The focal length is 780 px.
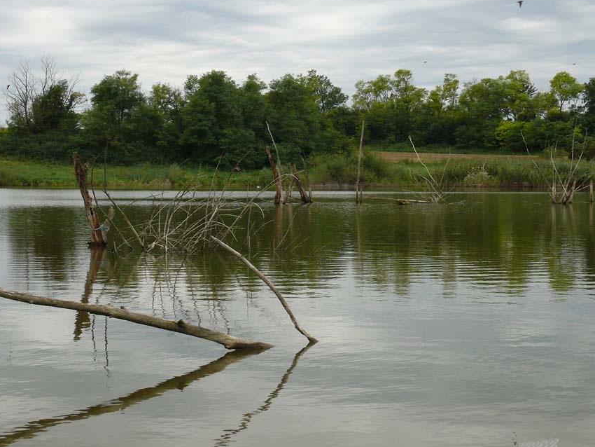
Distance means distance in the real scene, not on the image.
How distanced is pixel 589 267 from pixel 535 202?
28.5 metres

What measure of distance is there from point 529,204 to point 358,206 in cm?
917

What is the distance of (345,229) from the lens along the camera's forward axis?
26.5 meters

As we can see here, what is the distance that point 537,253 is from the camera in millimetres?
19277

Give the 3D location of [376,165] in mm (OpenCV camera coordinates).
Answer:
(7107, -5163, 69930)

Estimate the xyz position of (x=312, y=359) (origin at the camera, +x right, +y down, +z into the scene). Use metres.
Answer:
(0.17, 1.54, 8.85)

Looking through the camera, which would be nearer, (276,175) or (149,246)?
(149,246)

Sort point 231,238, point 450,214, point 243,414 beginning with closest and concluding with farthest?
point 243,414
point 231,238
point 450,214

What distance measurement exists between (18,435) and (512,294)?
29.1ft

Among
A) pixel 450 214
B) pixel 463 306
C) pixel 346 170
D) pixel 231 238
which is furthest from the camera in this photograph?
pixel 346 170

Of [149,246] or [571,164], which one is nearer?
[149,246]

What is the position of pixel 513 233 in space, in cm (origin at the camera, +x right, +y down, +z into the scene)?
(686, 32, 2474)

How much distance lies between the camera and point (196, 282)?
14.9 m

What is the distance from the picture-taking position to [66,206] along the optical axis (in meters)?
40.5

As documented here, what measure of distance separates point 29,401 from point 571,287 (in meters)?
9.84

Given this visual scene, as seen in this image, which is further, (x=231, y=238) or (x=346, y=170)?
(x=346, y=170)

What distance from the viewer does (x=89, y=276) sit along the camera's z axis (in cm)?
1547

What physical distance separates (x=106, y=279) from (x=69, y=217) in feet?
59.7

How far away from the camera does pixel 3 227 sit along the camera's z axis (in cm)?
2680

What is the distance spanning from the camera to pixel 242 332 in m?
10.3

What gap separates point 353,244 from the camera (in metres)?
21.6

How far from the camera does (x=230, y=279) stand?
15.2 m

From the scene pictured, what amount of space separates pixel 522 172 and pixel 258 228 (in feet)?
136
